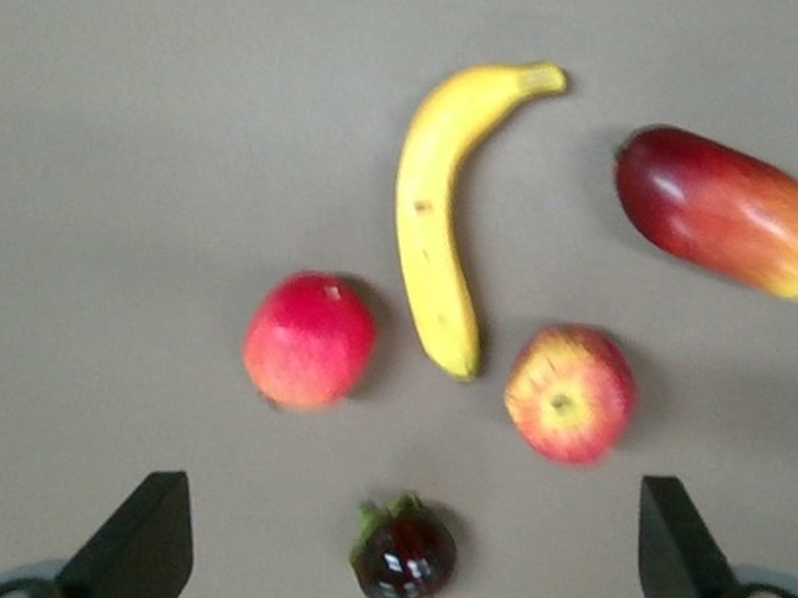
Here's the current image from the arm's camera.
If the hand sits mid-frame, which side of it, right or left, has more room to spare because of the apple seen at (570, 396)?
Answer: left
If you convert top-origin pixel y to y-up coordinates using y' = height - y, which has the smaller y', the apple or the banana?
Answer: the apple
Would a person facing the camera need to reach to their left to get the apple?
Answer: yes
